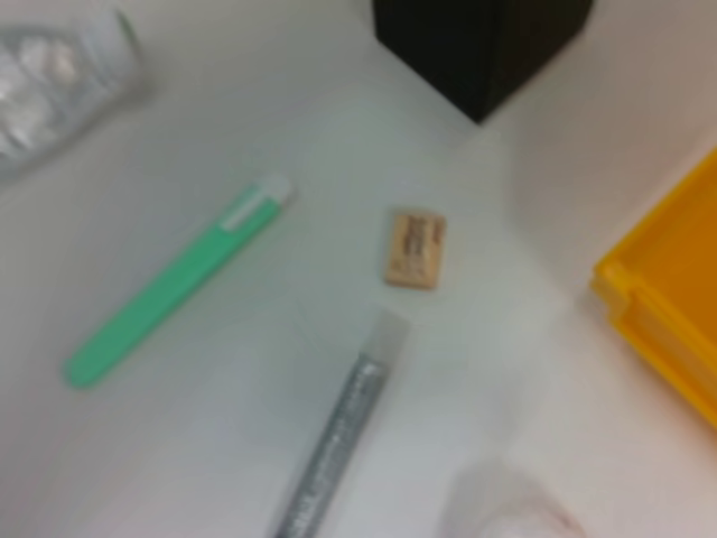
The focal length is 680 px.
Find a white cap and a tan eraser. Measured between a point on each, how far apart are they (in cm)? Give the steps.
White cap: at (108, 38), depth ≈ 32.1 cm
Tan eraser: at (417, 243), depth ≈ 29.8 cm
Offset across the image ≈ 17.3 cm
Depth offset = 32.1 - 29.8 = 2.3 cm
Total distance = √(offset across the image² + depth offset²) = √(17.3² + 2.3²) = 17.5 cm
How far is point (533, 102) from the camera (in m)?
0.317
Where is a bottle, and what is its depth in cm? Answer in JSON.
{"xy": [61, 75], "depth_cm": 33.0}
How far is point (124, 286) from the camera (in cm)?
30.7
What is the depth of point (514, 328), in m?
0.287
